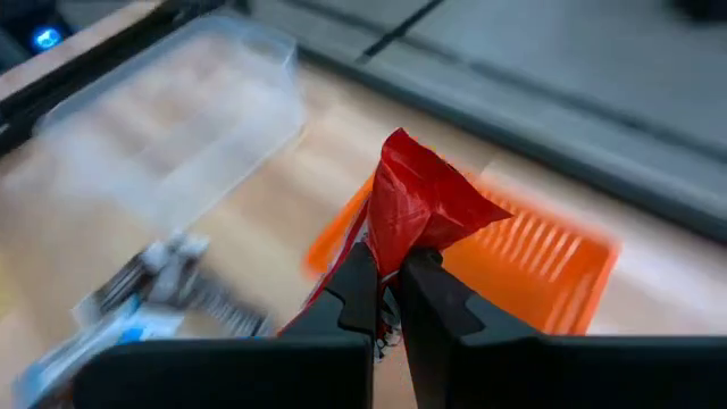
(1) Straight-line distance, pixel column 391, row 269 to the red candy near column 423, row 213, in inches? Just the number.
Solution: 0.7
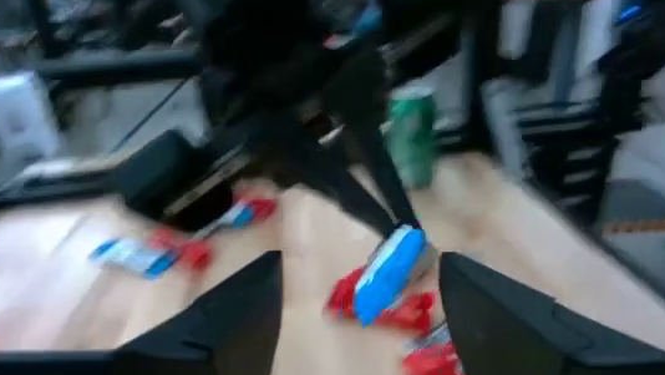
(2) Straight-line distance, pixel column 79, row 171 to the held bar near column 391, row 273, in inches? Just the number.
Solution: 26.0
